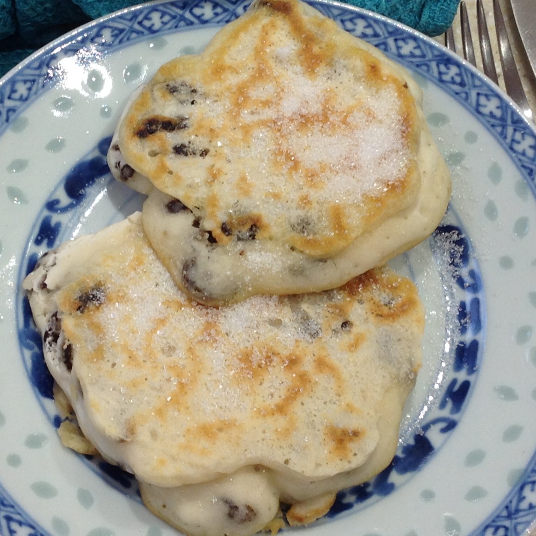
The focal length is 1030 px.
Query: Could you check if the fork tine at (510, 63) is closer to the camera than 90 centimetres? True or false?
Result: true
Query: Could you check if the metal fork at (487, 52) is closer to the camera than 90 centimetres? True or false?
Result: true
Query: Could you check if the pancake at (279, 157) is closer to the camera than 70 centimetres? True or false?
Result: true
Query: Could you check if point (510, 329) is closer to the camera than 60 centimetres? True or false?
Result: true
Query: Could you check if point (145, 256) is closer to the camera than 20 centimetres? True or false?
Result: false
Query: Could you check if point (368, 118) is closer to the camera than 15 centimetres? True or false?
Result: false
